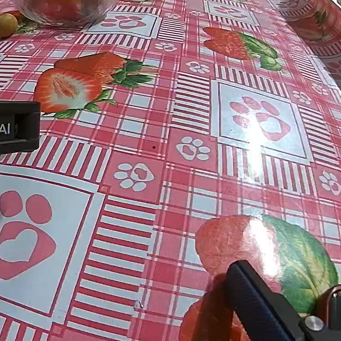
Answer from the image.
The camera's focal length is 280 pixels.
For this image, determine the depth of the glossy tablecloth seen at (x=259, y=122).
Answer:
Approximately 19.0 cm
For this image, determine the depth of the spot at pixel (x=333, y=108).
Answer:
Approximately 22.8 cm
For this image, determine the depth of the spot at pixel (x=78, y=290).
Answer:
Approximately 10.2 cm
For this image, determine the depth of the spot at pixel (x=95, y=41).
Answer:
Approximately 23.1 cm
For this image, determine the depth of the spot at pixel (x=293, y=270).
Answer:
Approximately 12.4 cm
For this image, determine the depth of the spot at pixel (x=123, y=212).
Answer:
Approximately 12.9 cm
